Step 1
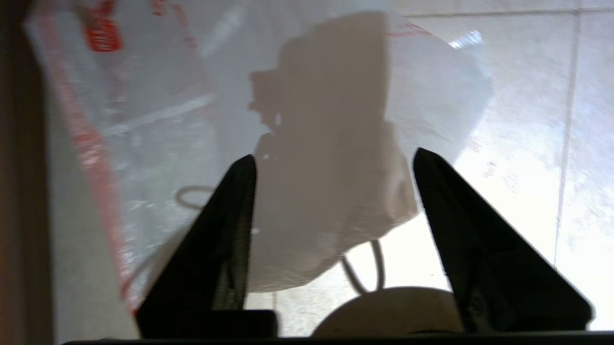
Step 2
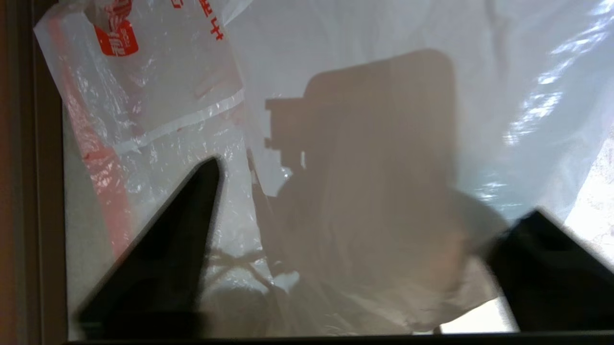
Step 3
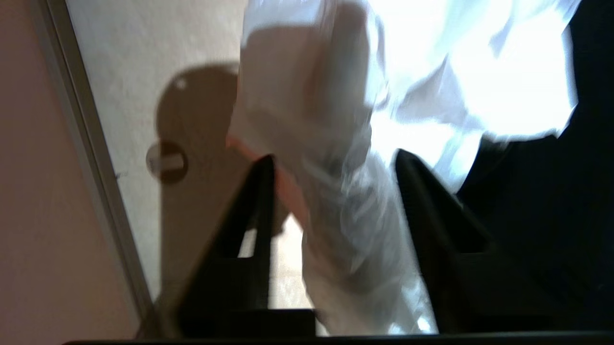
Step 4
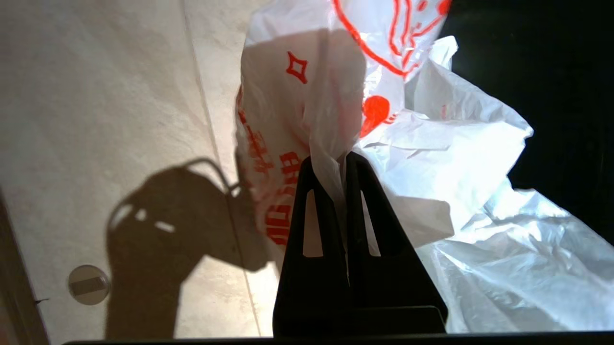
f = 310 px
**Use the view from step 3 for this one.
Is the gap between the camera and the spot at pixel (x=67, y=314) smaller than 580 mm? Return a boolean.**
true

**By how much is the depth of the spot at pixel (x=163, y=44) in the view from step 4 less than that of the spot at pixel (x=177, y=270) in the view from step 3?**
64 mm

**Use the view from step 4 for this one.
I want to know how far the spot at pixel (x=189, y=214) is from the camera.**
433 mm

